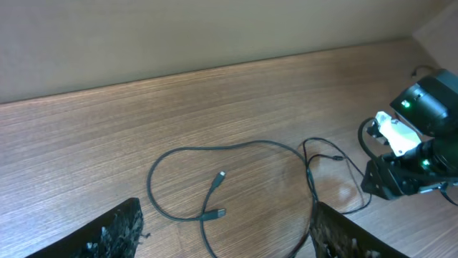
The arm brings its fingertips to the small plug @ (213, 214) by translating the gripper 1.0 inches left, 8.7 inches down and 8.3 inches forward.
